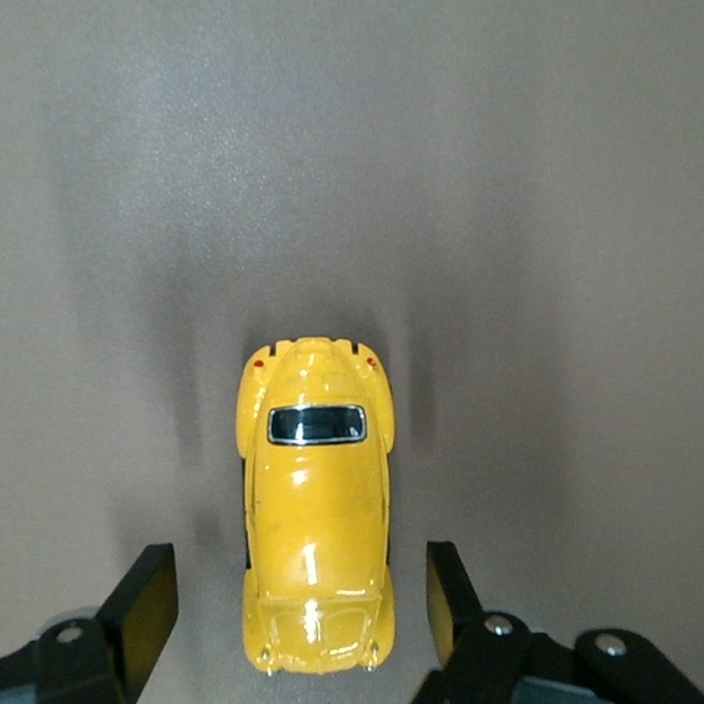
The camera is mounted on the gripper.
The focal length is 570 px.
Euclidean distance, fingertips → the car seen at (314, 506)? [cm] It measures 1.9 centimeters.
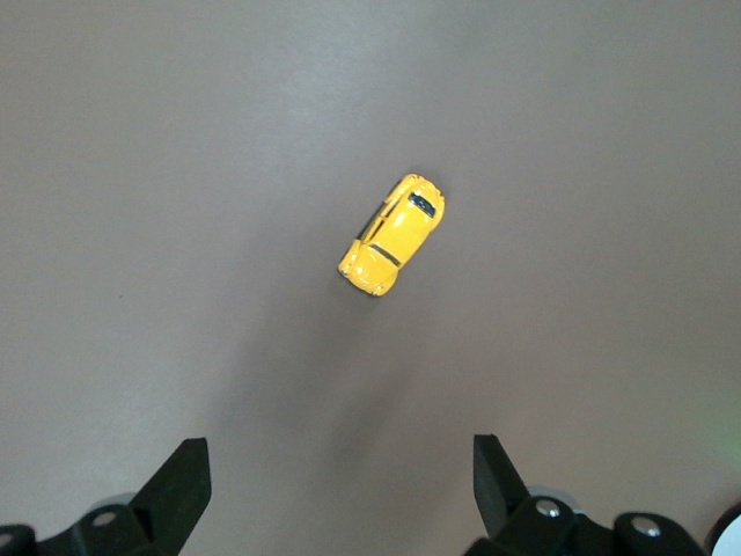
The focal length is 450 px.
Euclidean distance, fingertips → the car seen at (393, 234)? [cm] It measures 22.4 centimeters.
